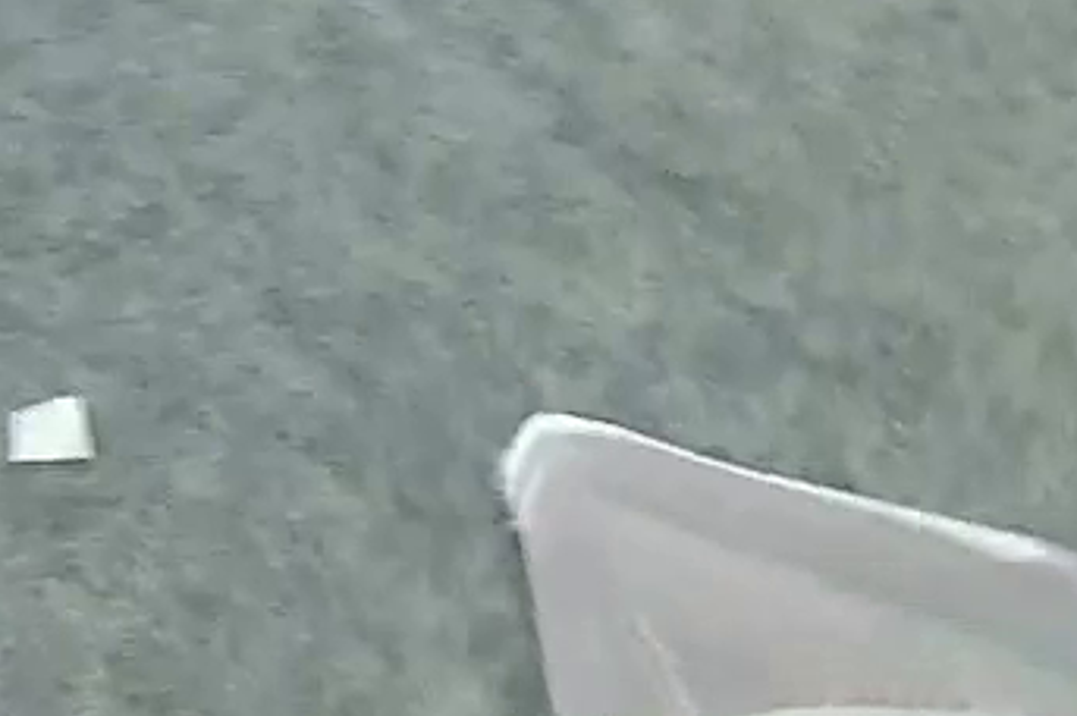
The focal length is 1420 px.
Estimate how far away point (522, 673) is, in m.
0.303
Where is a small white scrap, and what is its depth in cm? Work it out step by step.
Pixel: (51, 431)
Edges: (9, 433), (93, 427)
Size in the image = √((93 - 9)² + (433 - 427)²) = 84 px
Actual size ≈ 1.6 cm
Distance = focal length × actual size / size in the image = 1420 × 1.6 / 84 = 27.0 cm
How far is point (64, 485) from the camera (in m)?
0.293
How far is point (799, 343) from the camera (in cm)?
32.8
